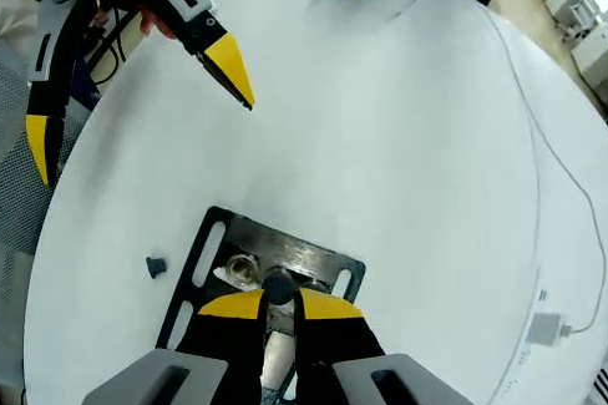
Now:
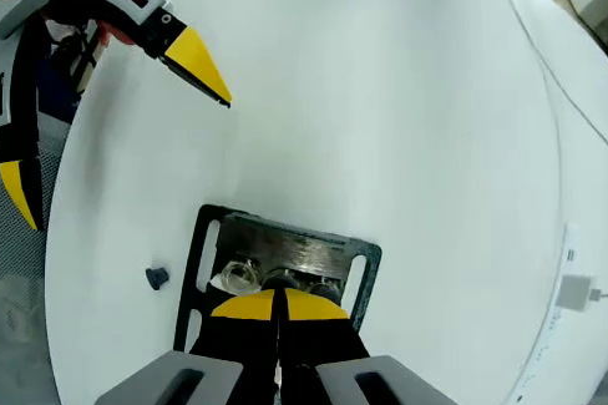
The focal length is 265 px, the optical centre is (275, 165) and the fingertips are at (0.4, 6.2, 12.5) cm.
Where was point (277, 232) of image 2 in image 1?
[279, 235]
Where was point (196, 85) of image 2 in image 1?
[225, 85]
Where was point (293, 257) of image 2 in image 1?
[291, 258]
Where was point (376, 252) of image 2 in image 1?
[361, 268]
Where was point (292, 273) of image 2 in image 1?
[288, 272]
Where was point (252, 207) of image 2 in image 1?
[255, 214]
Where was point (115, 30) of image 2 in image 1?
[159, 22]
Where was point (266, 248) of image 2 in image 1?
[266, 248]
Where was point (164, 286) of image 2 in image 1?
[160, 276]
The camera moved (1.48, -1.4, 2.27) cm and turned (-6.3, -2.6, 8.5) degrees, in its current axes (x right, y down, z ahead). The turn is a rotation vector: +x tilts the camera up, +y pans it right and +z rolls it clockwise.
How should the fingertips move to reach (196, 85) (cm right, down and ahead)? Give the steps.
In image 1: (225, 85)
Lens distortion: too large to triangulate
Estimated depth ≈ 13.8 cm
Right of the camera ≈ -4.4 cm
Down from the camera ≈ -4.5 cm
From the fingertips = (right, down, depth) - fingertips = (-4.4, -4.5, 13.8) - (0.4, 6.2, 12.5) = (-4.8, -10.7, 1.3) cm
Is that point where the fingertips would close? no
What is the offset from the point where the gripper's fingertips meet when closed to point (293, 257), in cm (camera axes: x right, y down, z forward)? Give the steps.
In image 1: (291, 258)
Lens distortion: small
Corrected for the turn = (291, 258) rotated by (6.3, 2.6, -8.5) degrees = (314, 223)
Disparity in y = 223 - 257 = -34 px
Pixels from centre = 223 - 165 = 58 px
Depth = (focal length * move down - pixels from centre * move ahead) / disparity = (265 * (-1.4) - 58 * 2.27) / (-34) = (-371 - 131.66) / (-34) = -502.66 / (-34) = 14.8 cm
Right of the camera ≈ 1.0 cm
Down from the camera ≈ 5.4 cm
From the fingertips = (right, down, depth) - fingertips = (1.0, 5.4, 14.8) - (0.4, 6.2, 12.5) = (0.6, -0.8, 2.3) cm
Is that point where the fingertips would close? no
